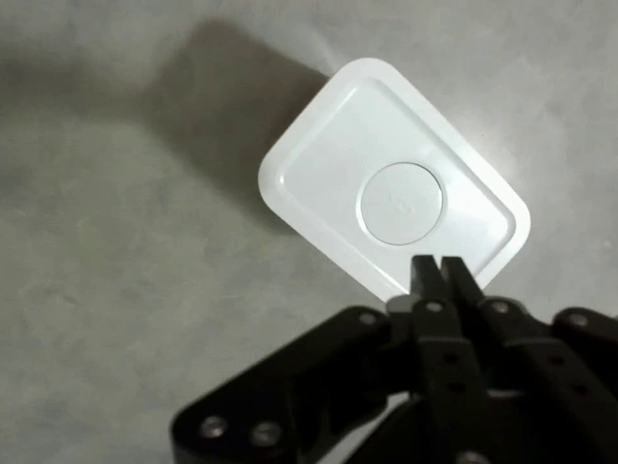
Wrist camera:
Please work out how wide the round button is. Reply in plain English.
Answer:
Side to side, the width of the round button is about 4.9 centimeters.
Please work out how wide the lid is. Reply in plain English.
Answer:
Side to side, the width of the lid is about 10.6 centimeters.
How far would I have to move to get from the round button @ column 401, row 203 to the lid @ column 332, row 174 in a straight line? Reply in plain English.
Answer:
As the crow flies, the round button to the lid is 4.4 centimeters.
